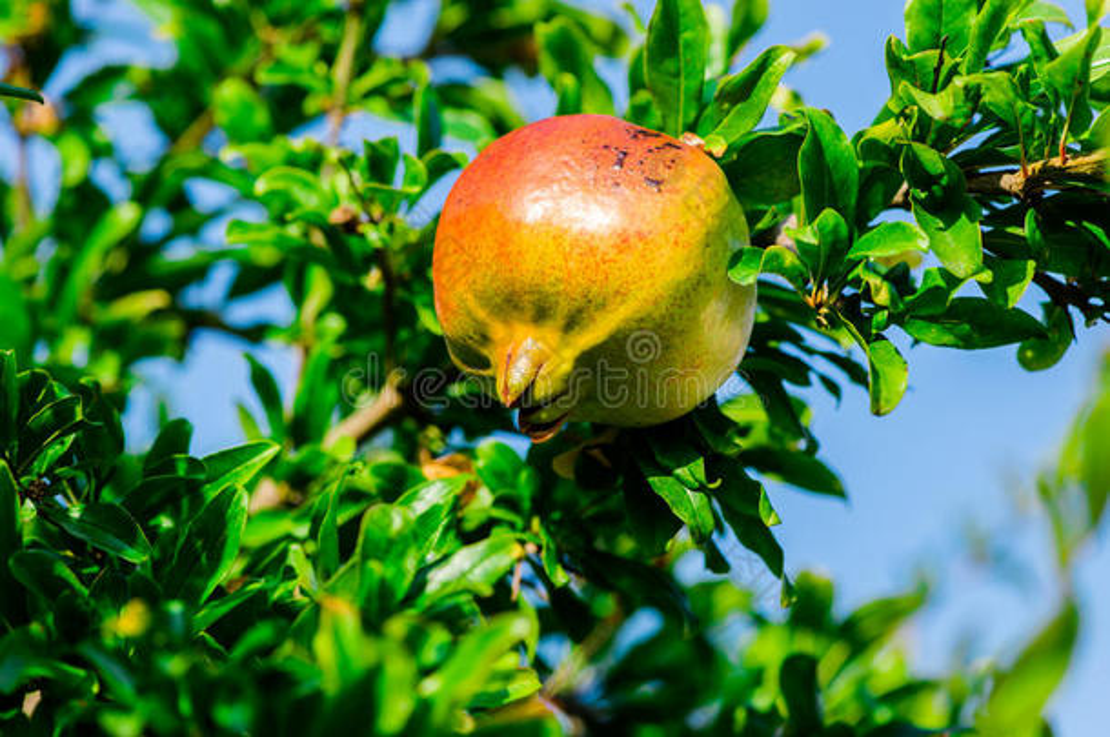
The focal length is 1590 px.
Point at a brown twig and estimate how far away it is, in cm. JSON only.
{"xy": [368, 415], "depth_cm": 54.9}
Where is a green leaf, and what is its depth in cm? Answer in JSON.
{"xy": [974, 324], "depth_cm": 41.2}
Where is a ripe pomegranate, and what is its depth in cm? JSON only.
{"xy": [594, 275], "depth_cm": 38.8}
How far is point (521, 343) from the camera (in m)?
0.405
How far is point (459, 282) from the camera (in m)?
0.407
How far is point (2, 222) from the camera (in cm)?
73.2
